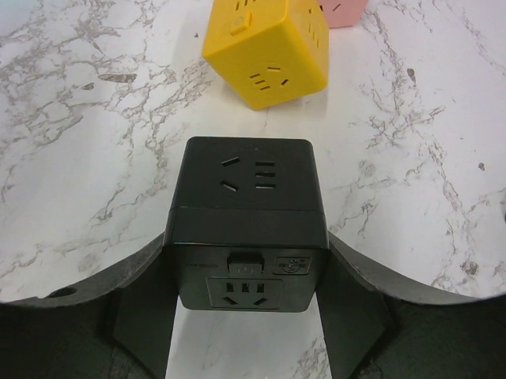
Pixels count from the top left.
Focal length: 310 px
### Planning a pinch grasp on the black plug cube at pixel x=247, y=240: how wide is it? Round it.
6 centimeters

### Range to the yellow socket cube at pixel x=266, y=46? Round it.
17 centimeters

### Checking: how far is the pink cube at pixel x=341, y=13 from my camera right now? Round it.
26 centimeters

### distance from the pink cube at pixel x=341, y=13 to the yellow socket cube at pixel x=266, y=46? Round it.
13 centimeters

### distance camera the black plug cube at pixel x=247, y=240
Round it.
11 centimeters

